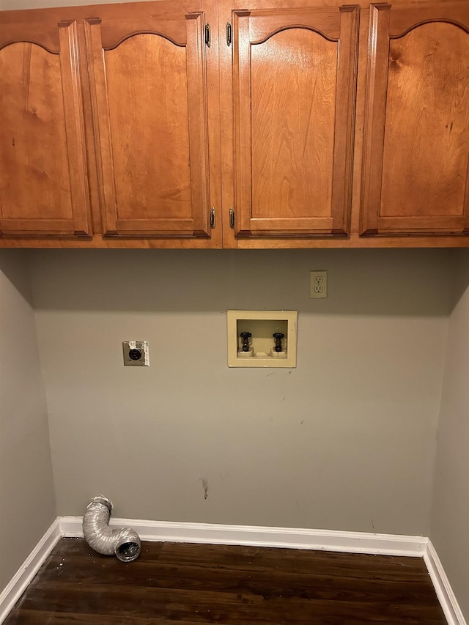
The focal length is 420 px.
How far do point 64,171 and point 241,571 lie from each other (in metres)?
1.80

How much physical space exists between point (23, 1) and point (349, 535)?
2.58 metres

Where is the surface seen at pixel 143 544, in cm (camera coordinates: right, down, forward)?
(-44, 112, 205)

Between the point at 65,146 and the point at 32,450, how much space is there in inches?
52.0

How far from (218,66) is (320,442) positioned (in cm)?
156

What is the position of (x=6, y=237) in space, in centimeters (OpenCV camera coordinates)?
(-83, -27, 155)

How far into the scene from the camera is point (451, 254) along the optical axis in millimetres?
1699

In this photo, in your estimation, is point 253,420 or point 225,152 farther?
point 253,420

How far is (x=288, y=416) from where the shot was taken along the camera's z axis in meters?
1.92

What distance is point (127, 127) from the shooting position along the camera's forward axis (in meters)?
1.41

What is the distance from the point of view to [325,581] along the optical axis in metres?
1.83

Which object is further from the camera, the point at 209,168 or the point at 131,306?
the point at 131,306

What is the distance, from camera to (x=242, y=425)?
195 cm

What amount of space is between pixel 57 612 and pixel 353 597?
121 centimetres

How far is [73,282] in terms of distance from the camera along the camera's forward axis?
6.14 feet

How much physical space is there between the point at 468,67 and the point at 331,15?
0.44 m

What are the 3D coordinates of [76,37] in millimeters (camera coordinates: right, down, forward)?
(-507, -883, 1364)

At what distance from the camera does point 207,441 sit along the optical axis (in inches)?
78.0

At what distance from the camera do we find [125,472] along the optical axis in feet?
6.72

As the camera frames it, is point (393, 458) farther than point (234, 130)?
Yes

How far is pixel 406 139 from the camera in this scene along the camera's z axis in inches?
52.7
